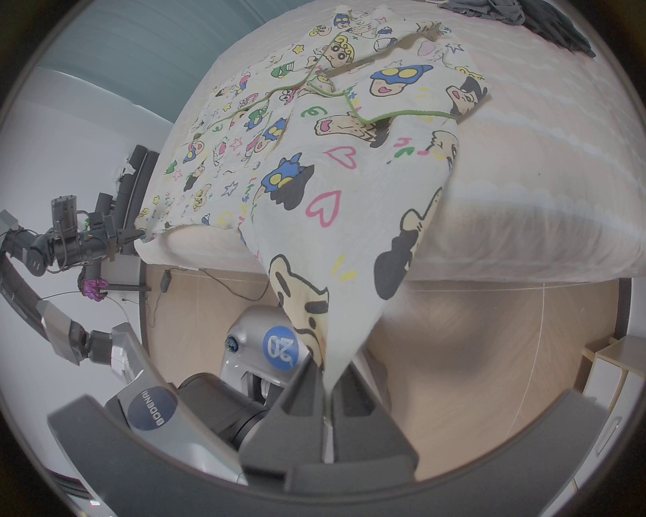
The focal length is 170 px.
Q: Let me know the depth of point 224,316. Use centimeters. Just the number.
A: 80.0
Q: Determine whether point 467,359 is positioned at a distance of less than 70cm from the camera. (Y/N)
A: Y
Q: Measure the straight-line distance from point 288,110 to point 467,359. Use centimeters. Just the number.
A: 68.9
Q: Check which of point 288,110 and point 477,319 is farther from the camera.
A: point 477,319
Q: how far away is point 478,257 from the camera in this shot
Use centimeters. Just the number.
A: 12.1
